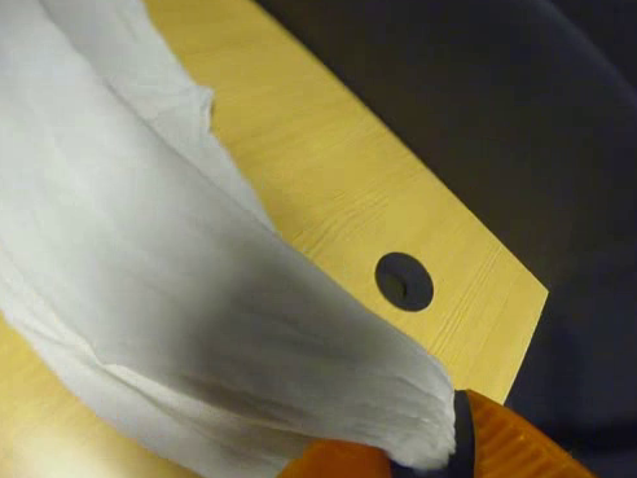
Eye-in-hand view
Distance from camera to the spot at [624, 251]: does it exceed 0.74m? (Y/N)
N.
The spot at [528, 96] — depth?
Maybe 0.28m.
How distant is the spot at [528, 96] from the spot at [513, 360]?
roughly 0.26m
the depth at the spot at [578, 49]?
Around 0.23m.
Estimate depth: the spot at [308, 39].
Estimated at 0.41m.
In this picture, how far from the camera is the spot at [165, 64]?
0.32m, roughly.
Judging from the image, how far is the spot at [578, 49] from the spot at [315, 222]?
Straight line: 0.25m.
